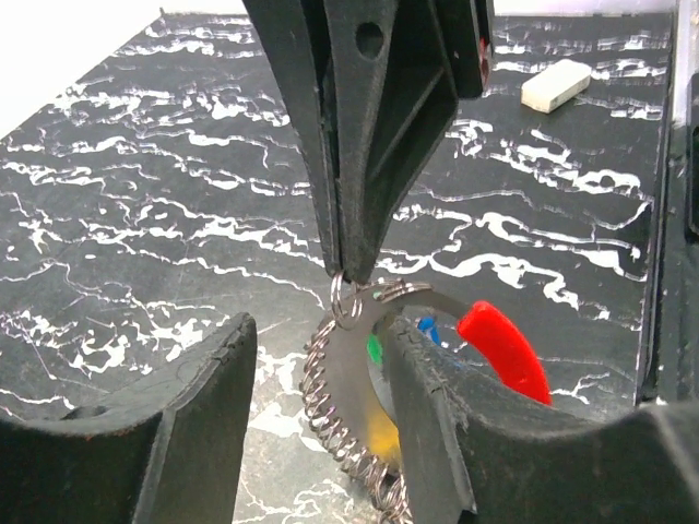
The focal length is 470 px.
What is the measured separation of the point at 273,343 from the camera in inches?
12.32

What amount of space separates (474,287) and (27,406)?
0.313 meters

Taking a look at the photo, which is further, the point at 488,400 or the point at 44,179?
the point at 44,179

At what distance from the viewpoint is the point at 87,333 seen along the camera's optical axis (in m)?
0.343

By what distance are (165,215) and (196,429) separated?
14.59 inches

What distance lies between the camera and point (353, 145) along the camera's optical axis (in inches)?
5.64

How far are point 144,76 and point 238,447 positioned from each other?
626 millimetres

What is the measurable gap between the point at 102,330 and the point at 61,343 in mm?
32

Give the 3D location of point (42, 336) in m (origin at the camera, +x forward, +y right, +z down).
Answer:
(0.347, -0.235, 0.057)

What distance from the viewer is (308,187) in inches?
16.20

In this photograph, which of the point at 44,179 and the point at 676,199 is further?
the point at 44,179

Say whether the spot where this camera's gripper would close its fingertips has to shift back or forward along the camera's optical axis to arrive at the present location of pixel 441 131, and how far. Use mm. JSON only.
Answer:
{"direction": "forward", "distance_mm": 29}

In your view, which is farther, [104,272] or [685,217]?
[104,272]

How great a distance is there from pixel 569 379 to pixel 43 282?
0.404 metres

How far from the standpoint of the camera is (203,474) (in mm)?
86

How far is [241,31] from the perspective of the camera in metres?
0.657

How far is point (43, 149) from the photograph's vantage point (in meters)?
0.534

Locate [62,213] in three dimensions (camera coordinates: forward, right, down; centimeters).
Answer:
(44.6, -28.0, -4.7)

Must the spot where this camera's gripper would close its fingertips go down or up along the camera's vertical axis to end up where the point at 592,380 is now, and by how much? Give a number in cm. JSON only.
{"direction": "down", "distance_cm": 4.7}

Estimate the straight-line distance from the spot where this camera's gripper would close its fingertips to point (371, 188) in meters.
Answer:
0.048

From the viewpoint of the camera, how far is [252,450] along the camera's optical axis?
267 mm

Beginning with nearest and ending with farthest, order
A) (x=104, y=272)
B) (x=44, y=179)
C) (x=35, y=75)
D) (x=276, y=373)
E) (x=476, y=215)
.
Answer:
(x=276, y=373), (x=476, y=215), (x=104, y=272), (x=44, y=179), (x=35, y=75)

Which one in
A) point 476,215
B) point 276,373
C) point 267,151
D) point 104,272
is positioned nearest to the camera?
point 276,373

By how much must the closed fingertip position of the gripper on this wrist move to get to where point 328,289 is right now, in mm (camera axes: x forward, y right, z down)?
(186, -6, 1)

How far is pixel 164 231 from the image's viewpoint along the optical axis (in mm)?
404

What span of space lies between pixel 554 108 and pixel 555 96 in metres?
0.011

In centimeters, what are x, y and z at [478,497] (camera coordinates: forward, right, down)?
(6.2, 1.7, 3.1)
